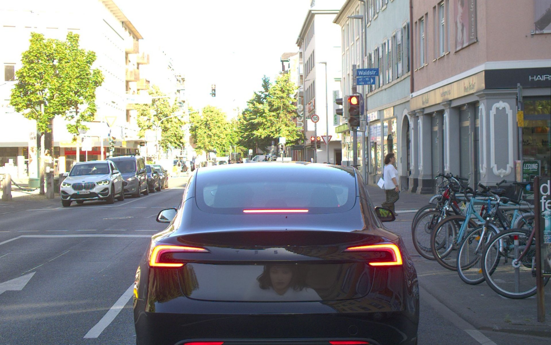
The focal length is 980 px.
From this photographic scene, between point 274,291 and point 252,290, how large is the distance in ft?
0.43

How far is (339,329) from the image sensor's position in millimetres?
5670

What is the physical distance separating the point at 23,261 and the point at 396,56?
3357cm

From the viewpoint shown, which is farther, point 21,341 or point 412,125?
point 412,125

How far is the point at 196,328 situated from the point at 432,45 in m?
33.3

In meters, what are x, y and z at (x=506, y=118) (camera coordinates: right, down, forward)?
(6.40, -1.37, 27.07)

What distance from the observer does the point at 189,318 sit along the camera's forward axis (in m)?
5.77

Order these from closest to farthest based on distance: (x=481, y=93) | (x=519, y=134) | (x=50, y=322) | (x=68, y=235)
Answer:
(x=50, y=322) < (x=68, y=235) < (x=519, y=134) < (x=481, y=93)

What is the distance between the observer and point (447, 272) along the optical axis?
40.8 feet

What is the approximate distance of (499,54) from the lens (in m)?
27.2

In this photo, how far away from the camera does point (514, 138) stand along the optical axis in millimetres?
26994

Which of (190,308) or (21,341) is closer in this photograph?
(190,308)

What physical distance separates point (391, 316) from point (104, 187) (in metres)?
29.5

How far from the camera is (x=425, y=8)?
38422mm

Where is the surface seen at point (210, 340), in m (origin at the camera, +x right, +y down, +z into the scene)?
(-0.37, 0.99, 5.74)

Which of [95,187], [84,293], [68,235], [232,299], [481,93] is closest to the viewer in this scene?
[232,299]

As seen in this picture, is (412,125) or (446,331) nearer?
(446,331)

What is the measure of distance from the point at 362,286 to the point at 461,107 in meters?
27.3

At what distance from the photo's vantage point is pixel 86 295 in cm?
1097

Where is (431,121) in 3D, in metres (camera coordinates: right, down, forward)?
(5.98, -1.80, 37.30)

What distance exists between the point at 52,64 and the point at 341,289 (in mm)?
39392

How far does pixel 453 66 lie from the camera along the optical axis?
33.3 m

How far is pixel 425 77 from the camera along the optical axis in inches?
1526
